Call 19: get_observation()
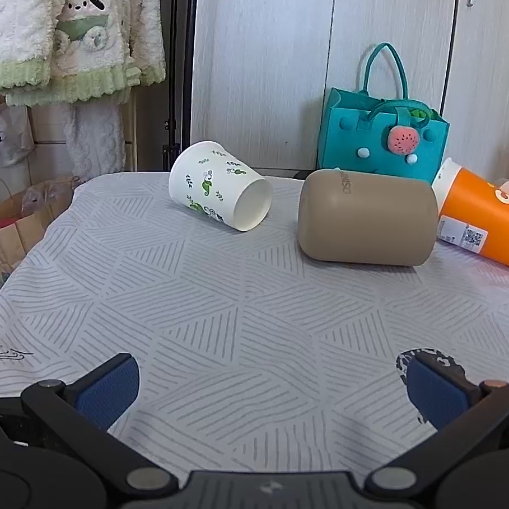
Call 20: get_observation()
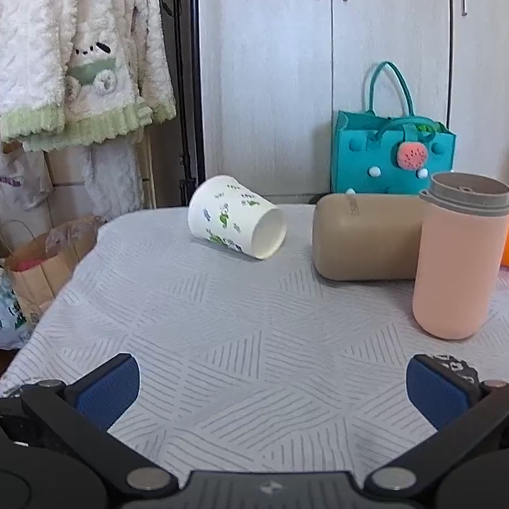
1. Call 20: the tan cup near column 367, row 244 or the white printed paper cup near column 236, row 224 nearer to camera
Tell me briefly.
The tan cup is nearer.
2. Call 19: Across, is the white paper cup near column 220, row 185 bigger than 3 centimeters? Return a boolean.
True
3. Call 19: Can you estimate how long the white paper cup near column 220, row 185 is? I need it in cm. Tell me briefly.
It's about 9.9 centimeters long.
